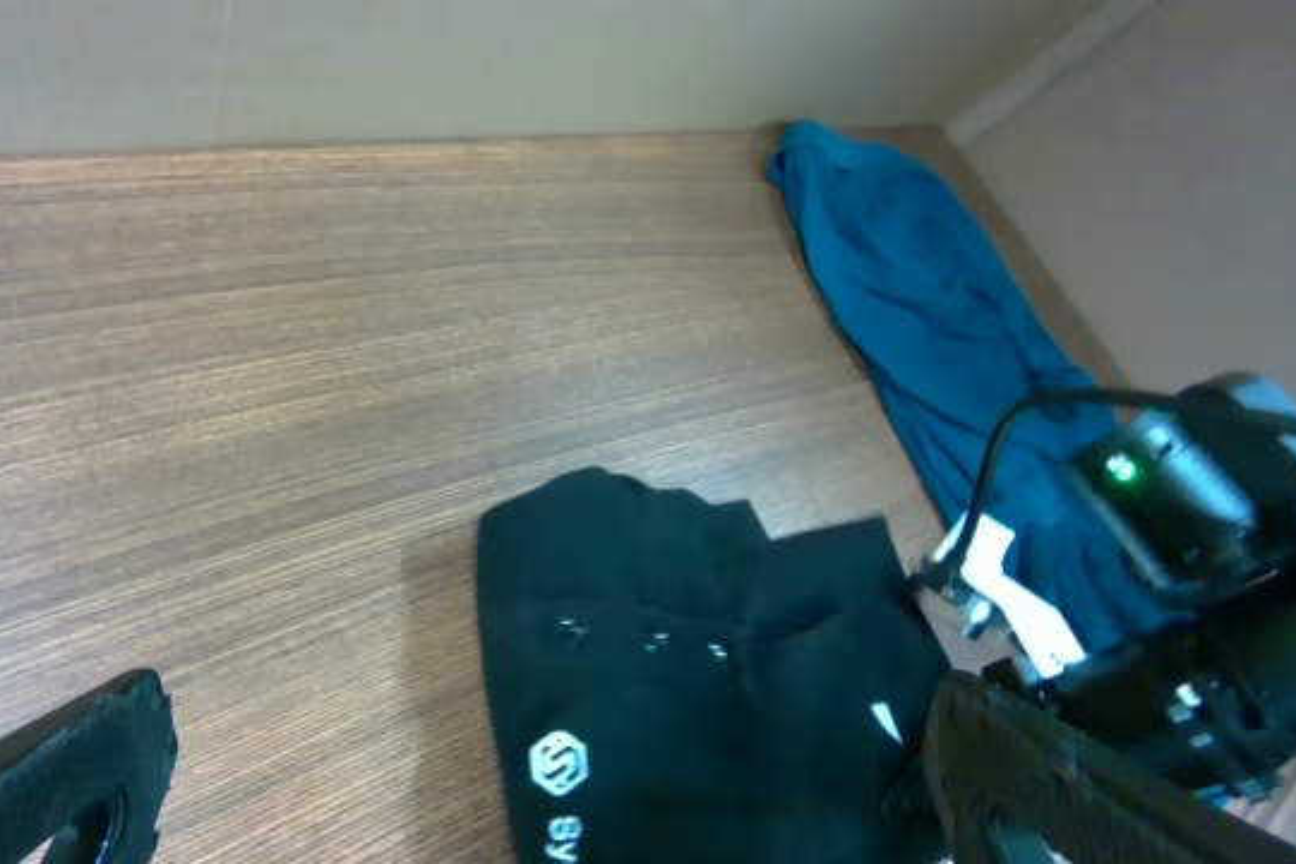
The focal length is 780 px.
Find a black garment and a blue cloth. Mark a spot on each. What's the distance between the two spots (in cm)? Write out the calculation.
Black garment: at (702, 649), depth: about 35.5 cm
Blue cloth: at (934, 320), depth: about 62.5 cm
Gap in the image plane: about 30.5 cm
Depth gap = 62.5 - 35.5 = 27.0 cm
Total distance = sqrt(gap in the image plane^2 + depth gap^2) = sqrt(30.5^2 + 27.0^2) = 40.7 cm
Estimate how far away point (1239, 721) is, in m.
0.27
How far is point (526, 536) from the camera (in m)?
0.37
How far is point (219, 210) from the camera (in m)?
0.42
